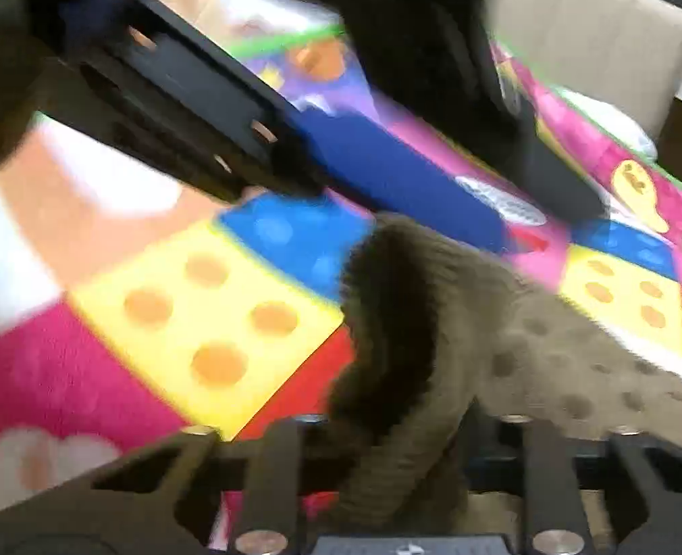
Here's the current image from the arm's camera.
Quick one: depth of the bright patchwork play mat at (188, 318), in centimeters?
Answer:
Maybe 21.4 cm.
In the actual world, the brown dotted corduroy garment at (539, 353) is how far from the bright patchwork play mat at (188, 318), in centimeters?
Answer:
The distance is about 14.5 cm.
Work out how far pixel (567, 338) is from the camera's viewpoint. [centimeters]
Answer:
Pixel (567, 338) sits about 18.0 cm away.
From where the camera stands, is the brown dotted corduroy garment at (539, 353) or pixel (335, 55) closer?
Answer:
The brown dotted corduroy garment at (539, 353), by the look of it.
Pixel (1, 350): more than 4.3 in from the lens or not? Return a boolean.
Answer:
true
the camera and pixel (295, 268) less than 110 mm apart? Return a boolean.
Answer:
false
